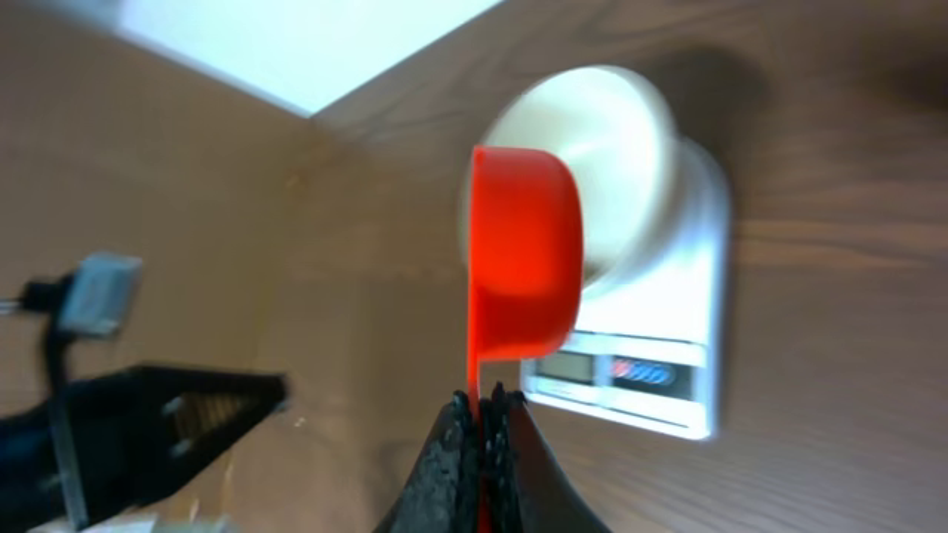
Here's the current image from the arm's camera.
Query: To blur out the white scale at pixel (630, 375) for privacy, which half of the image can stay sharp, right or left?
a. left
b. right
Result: a
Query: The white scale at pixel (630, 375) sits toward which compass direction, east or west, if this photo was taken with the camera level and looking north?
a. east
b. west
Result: a
